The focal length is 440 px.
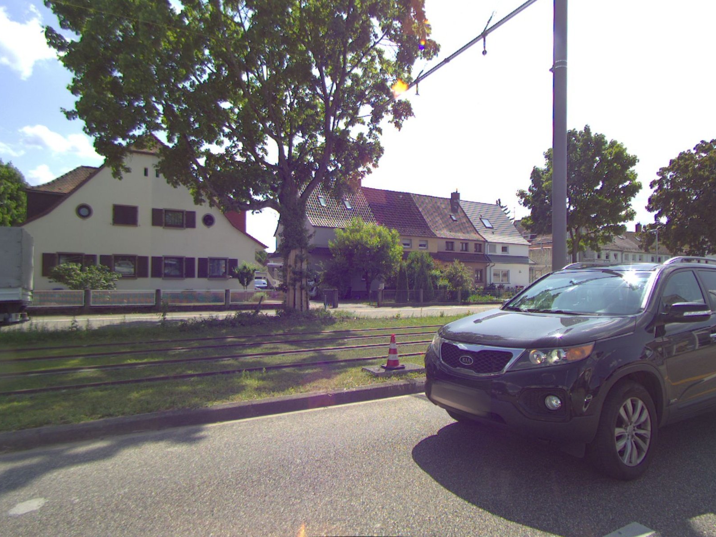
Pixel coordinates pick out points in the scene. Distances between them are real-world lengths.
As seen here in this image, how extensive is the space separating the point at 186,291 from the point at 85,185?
7721 millimetres

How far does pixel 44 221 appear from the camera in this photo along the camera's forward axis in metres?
23.6

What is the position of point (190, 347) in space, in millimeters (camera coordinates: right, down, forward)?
(-3603, 1640, 9517)

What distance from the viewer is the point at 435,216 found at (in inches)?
1767

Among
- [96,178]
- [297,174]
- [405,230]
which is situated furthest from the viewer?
[405,230]

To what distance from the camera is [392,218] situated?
41532 millimetres

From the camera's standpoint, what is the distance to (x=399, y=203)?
4382 centimetres

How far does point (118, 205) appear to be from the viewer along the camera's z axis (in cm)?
2533

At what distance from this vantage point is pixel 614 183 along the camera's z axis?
24.0 metres

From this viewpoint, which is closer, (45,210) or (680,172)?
(45,210)

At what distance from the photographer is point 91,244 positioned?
24.7 m

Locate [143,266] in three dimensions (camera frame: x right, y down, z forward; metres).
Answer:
(-12.47, -0.13, 25.85)

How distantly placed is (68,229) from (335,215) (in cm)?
1969

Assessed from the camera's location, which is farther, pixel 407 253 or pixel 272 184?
pixel 407 253

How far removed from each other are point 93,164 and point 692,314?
1269 inches

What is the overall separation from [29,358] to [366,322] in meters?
8.89

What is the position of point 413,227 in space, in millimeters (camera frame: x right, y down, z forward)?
(5243, -3729, 41666)

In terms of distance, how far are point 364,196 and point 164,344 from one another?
3366 cm

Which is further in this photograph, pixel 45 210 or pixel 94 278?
pixel 45 210

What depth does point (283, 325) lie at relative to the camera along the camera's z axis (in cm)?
1361

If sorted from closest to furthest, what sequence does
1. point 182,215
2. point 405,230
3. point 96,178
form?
point 96,178 < point 182,215 < point 405,230

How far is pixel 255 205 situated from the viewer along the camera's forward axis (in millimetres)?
15193

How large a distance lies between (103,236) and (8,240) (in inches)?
556
